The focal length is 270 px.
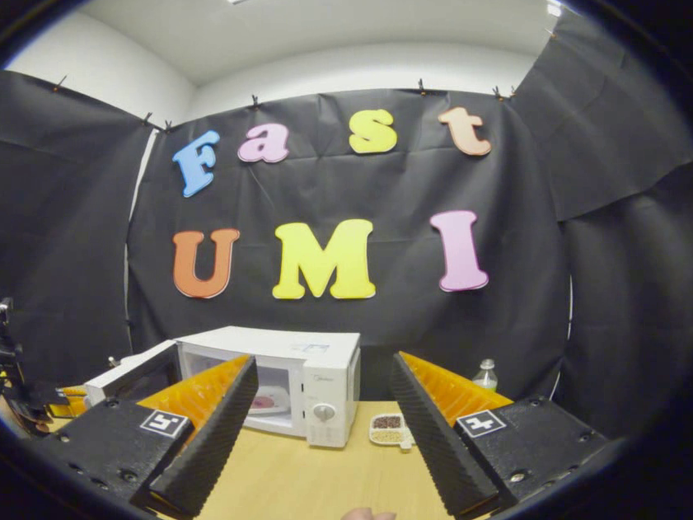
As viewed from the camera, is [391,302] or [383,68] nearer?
[391,302]

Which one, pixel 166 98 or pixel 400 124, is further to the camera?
pixel 166 98

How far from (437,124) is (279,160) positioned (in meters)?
0.695

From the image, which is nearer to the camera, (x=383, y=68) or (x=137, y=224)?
(x=137, y=224)

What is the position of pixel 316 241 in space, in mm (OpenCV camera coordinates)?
(-103, -72, 914)

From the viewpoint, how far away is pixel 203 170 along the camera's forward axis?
989 mm

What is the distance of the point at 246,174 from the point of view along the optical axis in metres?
0.992

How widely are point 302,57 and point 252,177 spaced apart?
1.419 meters

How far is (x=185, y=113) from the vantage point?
60.80 inches

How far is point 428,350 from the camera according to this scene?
2.592ft

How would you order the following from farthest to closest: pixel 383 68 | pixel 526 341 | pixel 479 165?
pixel 383 68 > pixel 479 165 > pixel 526 341

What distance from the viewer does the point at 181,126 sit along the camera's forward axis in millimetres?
1050

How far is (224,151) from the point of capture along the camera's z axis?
102.5 cm

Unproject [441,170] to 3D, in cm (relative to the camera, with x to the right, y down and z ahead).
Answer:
(36.1, -36.9, 88.9)

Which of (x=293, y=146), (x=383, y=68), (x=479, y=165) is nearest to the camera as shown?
(x=479, y=165)

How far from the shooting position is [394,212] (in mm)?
901

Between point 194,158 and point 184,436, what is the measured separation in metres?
1.294

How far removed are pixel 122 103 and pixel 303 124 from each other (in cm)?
142.0

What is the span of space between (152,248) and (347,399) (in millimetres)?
1019

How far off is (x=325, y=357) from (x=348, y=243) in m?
0.492

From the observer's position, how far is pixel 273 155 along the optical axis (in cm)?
99.1

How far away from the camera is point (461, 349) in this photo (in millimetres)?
774

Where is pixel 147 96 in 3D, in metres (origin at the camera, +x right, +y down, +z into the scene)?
(-1.426, -1.396, 1.154)
